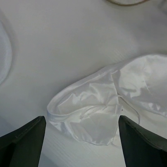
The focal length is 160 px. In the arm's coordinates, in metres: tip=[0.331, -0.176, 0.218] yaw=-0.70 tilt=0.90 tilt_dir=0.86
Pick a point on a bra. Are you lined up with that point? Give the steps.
Bra: pixel (127, 93)
Going straight down, the gripper lands at: (81, 111)
Offset right in the picture ~ 0.092 m
Offset up in the picture ~ 0.035 m
Picture right, in the arm's axes = (cos(yaw), sin(yaw)) = (cos(-0.70), sin(-0.70)) = (0.765, -0.644)
Picture up, in the arm's axes = (-sin(yaw), cos(yaw)) = (0.644, 0.765)
Move = offset right * picture right + offset up * picture up = 0.092 * (0.765, -0.644) + 0.035 * (0.644, 0.765) = (0.093, -0.032) m
Target = tip + move = (0.331, -0.176) + (0.093, -0.032) = (0.424, -0.208) m
Distance to move = sqrt(0.093**2 + (-0.032)**2) = 0.098 m
Lined up (within 0.02 m)? 0.098 >= 0.02, so no
